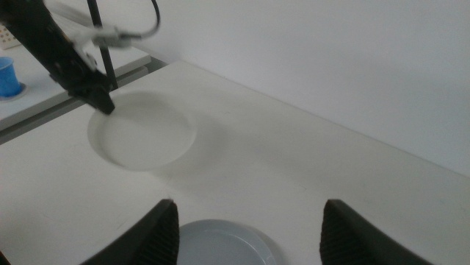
> From where this photo was taken, how far away is the grey bowl near <219, 244>?
It's about 495 millimeters away.
> Can you estimate how far the white bowl near <143, 136> is from the grey bowl near <219, 244>?
My estimate is 264 millimeters.
> What's the range from the camera to the blue cup?
794 millimeters or so.
> For my lab report, what is the width of the white bowl near <143, 136>?
Approximately 171 millimeters.
